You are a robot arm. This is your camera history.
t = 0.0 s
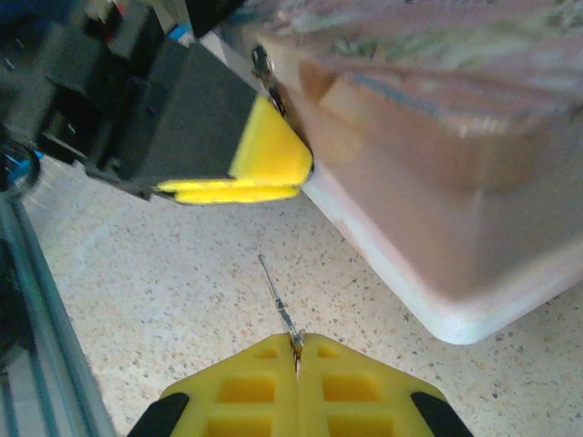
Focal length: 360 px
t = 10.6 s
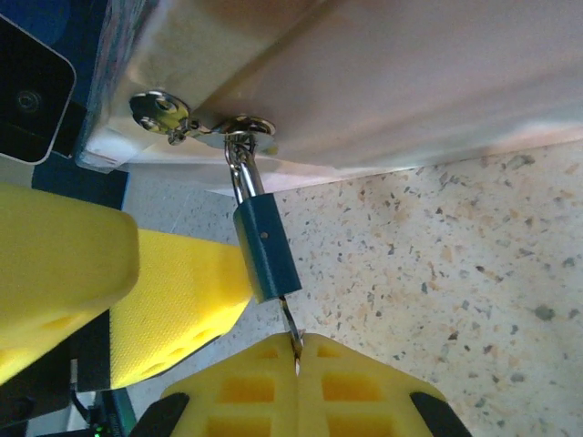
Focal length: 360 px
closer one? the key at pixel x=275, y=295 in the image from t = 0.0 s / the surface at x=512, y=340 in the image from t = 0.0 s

surface at x=512, y=340 in the image from t = 0.0 s

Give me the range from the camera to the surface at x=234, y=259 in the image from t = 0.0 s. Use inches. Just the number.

10.9

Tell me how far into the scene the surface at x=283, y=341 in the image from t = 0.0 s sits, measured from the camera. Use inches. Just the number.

3.4

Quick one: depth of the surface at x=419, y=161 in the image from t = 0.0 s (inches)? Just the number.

3.6

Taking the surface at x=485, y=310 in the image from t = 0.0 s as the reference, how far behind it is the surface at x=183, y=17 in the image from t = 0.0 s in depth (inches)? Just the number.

2.5

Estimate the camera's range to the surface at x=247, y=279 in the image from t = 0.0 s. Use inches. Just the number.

10.3

